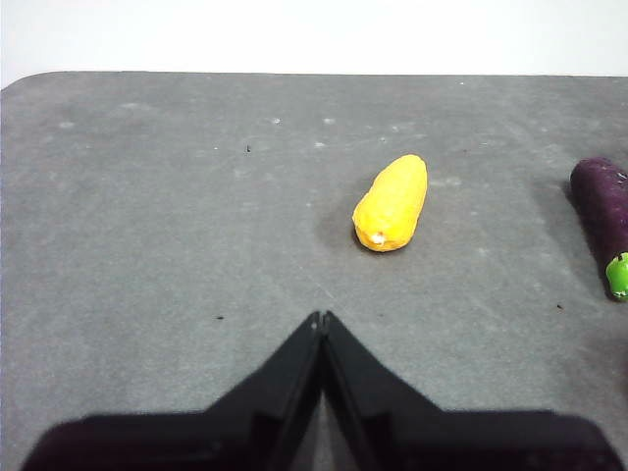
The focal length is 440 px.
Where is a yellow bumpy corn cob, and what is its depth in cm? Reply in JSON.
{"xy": [392, 204], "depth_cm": 32.9}
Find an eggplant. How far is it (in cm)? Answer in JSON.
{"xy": [604, 221], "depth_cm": 33.9}
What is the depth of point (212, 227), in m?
0.360
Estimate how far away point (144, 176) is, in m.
0.425
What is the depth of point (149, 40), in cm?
66.3
